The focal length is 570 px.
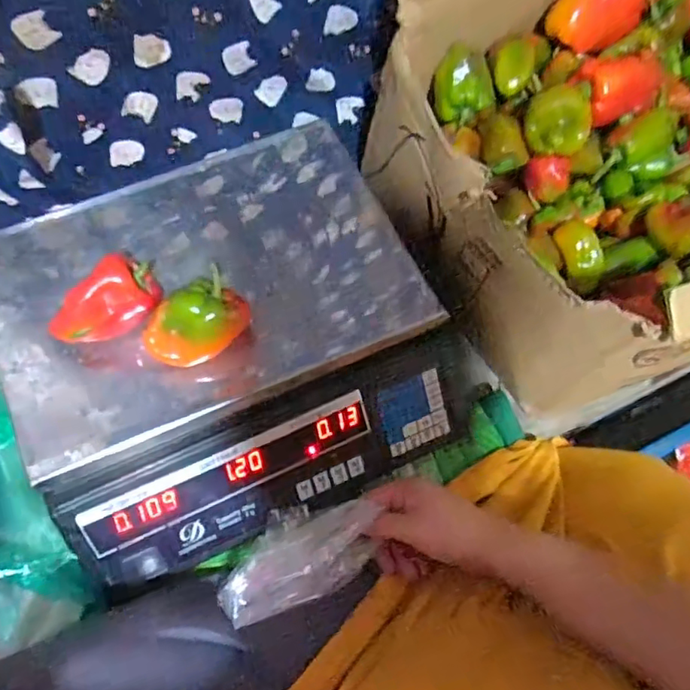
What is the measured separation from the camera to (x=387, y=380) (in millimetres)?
468

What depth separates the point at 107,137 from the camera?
52.1 cm

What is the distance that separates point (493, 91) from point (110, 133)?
1.196 ft

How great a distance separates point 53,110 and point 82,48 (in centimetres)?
5.6

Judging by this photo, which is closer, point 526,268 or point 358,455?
point 526,268

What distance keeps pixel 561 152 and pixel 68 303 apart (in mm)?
463

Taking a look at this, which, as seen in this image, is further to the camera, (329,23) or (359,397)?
(329,23)

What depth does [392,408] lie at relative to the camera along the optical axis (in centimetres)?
47.6

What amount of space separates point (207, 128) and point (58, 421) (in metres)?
0.325

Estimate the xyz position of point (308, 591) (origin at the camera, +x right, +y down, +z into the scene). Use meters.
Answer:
(-0.027, 0.184, 0.405)

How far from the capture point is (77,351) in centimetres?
42.0

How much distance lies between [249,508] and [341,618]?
0.111 meters

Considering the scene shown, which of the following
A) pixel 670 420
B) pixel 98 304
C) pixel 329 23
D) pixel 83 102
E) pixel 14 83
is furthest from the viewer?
pixel 670 420

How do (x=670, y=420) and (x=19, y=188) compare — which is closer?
(x=19, y=188)

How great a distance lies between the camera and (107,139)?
523 mm

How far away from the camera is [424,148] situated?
1.547ft

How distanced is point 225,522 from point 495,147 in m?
0.447

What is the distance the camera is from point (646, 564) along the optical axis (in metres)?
0.431

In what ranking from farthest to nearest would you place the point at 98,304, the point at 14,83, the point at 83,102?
the point at 83,102 → the point at 14,83 → the point at 98,304

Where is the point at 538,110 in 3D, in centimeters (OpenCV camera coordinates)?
(18.3, -22.1, 58.4)

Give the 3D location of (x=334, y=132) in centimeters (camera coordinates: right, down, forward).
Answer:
(-1.4, -23.0, 64.9)

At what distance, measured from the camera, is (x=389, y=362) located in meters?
0.462

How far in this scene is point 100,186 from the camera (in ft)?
1.791
